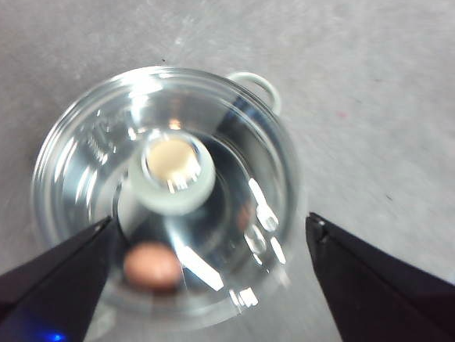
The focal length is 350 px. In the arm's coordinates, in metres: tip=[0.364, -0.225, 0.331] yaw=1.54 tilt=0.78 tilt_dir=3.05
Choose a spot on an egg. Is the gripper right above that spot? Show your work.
Egg: pixel (150, 267)
Where the gripper would land: (195, 285)
Error right in the image ≈ -0.043 m
Error up in the image ≈ 0.010 m
Image right, in the arm's axes = (cos(yaw), sin(yaw)) = (cos(1.54), sin(1.54)) = (0.031, 1.000)
Image up, in the arm's axes = (-sin(yaw), cos(yaw)) = (-1.000, 0.031)
Move = error right × image right + error up × image up = -0.043 × (0.031, 1.000) + 0.010 × (-1.000, 0.031) = (-0.011, -0.043) m
New position = tip + move = (0.364, -0.225) + (-0.011, -0.043) = (0.353, -0.268) m
Distance to move = √((-0.011)² + (-0.043)²) = 0.044 m
Lined up (within 0.02 m)? 0.044 ≥ 0.02, so no
